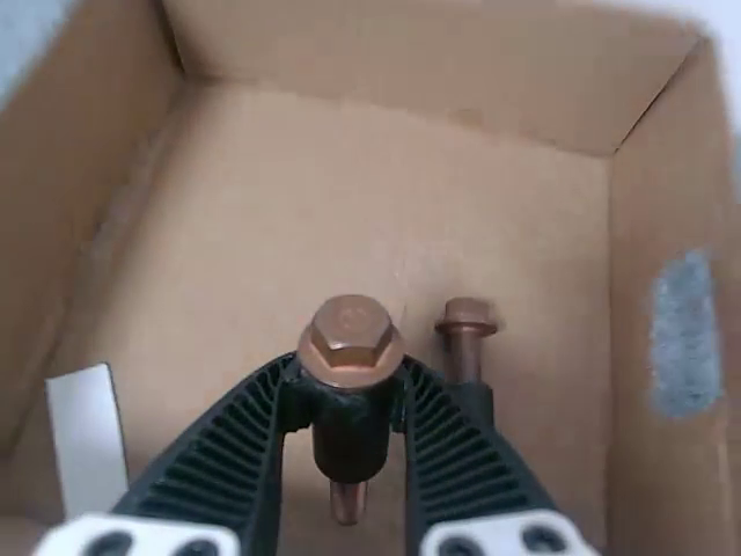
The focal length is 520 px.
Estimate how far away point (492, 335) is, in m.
0.192
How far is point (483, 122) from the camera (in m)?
0.216
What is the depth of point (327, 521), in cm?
16.1
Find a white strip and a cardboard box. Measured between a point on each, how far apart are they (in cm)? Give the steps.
White strip: at (82, 440), depth ≈ 16.1 cm
Cardboard box: at (381, 45), depth ≈ 19.1 cm
Offset across the image ≈ 16.3 cm
Depth offset = 19.1 − 16.1 = 3.0 cm
Straight-line distance = √(offset across the image² + depth offset²) = √(16.3² + 3.0²) = 16.6 cm
